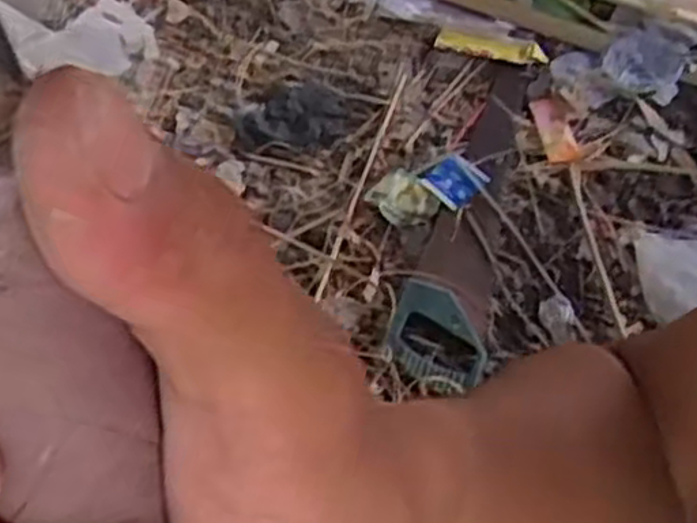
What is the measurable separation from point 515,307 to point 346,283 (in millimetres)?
172

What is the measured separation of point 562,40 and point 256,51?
1.208 ft

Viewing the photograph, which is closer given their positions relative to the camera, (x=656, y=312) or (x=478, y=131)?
(x=656, y=312)

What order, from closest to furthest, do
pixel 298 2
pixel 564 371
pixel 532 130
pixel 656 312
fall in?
pixel 564 371, pixel 656 312, pixel 532 130, pixel 298 2

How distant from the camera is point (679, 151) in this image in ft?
3.457

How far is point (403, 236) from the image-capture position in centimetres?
103.0

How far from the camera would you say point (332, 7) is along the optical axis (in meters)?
1.222

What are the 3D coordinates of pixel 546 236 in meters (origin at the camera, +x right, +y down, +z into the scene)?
(0.209, -0.026, 1.024)

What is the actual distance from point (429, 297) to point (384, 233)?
9.4 centimetres

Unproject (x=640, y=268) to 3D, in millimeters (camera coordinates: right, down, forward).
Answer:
(300, 8, 990)

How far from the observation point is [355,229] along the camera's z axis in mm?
1026

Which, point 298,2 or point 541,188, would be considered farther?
point 298,2

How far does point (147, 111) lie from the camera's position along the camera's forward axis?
1126 millimetres

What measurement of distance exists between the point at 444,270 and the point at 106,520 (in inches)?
34.19

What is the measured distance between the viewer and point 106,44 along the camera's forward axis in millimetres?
1184

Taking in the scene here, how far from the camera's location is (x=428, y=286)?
984 millimetres

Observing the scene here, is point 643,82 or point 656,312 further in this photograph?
point 643,82

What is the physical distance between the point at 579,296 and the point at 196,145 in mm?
446

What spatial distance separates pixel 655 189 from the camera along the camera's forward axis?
3.419ft

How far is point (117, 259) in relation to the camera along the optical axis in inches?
4.54

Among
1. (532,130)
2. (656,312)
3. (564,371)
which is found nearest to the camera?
(564,371)

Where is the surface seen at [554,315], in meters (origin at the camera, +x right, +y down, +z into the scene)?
(0.208, 0.054, 0.978)
